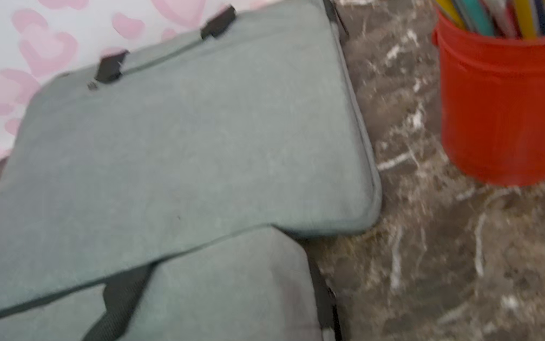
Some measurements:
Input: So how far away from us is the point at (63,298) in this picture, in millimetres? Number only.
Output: 294
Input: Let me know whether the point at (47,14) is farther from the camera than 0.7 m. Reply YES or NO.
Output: NO
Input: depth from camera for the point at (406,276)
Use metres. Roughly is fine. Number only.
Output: 0.23
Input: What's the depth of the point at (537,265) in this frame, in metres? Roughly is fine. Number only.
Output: 0.21
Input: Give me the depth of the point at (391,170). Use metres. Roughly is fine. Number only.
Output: 0.28
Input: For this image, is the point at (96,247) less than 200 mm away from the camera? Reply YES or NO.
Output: NO
